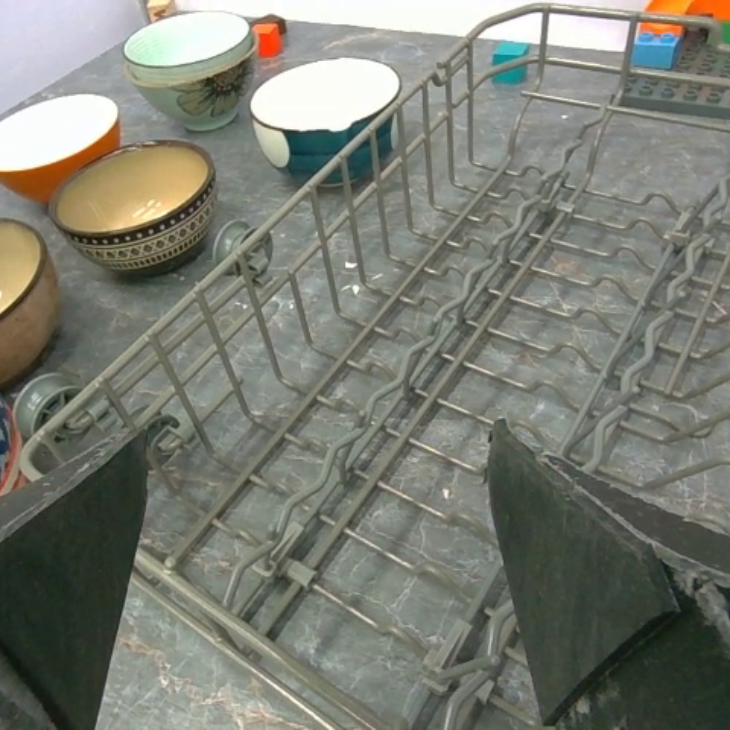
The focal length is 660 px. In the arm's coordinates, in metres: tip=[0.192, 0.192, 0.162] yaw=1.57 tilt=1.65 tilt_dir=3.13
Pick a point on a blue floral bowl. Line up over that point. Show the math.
Blue floral bowl: at (315, 105)
Going straight down, the gripper lands at: (382, 675)
Offset right in the picture ≈ -0.019 m
Offset up in the picture ≈ 0.377 m
Picture right, in the arm's axes = (cos(yaw), sin(yaw)) = (cos(1.57), sin(1.57)) = (0.001, 1.000)
Picture up, in the arm's axes = (-sin(yaw), cos(yaw)) = (-1.000, 0.001)
Move = offset right × picture right + offset up × picture up = -0.019 × (0.001, 1.000) + 0.377 × (-1.000, 0.001) = (-0.377, -0.019) m
Target = tip + move = (0.192, 0.192) + (-0.377, -0.019) = (-0.185, 0.173) m
Length of the move = √((-0.377)² + (-0.019)²) = 0.377 m
Already lined up (within 0.02 m)? 0.377 ≥ 0.02, so no
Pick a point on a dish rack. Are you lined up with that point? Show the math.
Dish rack: at (723, 353)
Going straight down, the gripper lands at: (382, 675)
Offset right in the picture ≈ 0.187 m
Offset up in the picture ≈ 0.148 m
Picture right, in the arm's axes = (cos(yaw), sin(yaw)) = (cos(1.57), sin(1.57)) = (0.001, 1.000)
Picture up, in the arm's axes = (-sin(yaw), cos(yaw)) = (-1.000, 0.001)
Move = offset right × picture right + offset up × picture up = 0.187 × (0.001, 1.000) + 0.148 × (-1.000, 0.001) = (-0.148, 0.187) m
Target = tip + move = (0.192, 0.192) + (-0.148, 0.187) = (0.044, 0.379) m
Length of the move = √((-0.148)² + 0.187²) = 0.238 m
Lined up (within 0.02 m)? 0.238 ≥ 0.02, so no
